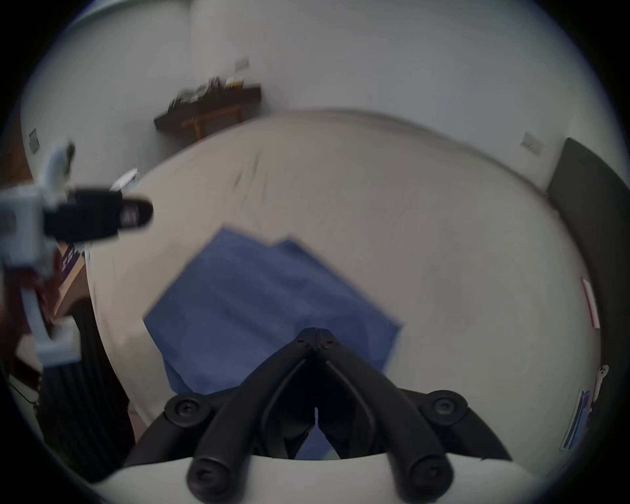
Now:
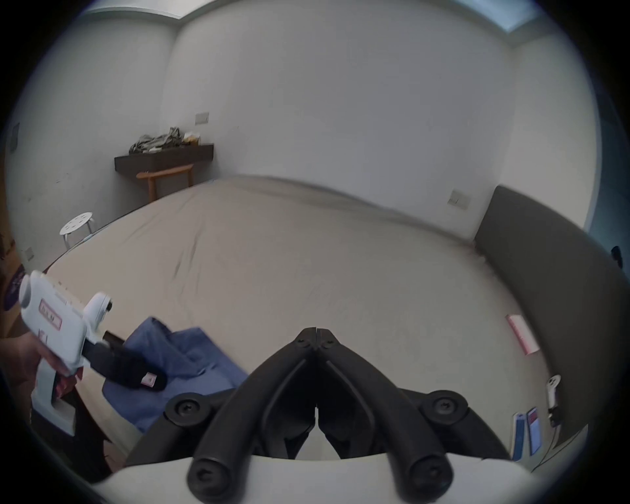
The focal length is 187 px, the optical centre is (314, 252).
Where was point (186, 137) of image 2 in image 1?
[228, 82]
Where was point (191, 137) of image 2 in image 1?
[234, 82]
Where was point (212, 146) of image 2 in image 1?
[258, 87]
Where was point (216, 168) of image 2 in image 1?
[265, 106]
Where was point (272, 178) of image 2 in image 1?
[330, 109]
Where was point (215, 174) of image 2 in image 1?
[265, 111]
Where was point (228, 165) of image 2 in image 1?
[279, 102]
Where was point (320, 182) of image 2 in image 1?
[385, 111]
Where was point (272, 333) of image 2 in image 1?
[372, 242]
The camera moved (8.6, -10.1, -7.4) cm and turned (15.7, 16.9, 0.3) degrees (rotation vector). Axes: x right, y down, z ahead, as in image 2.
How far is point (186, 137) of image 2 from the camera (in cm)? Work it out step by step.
In image 1: (228, 82)
Lens distortion: too large to triangulate
Estimated depth ≈ 111.8 cm
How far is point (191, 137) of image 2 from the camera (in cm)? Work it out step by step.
In image 1: (234, 82)
Lens distortion: too large to triangulate
Estimated depth ≈ 112.8 cm
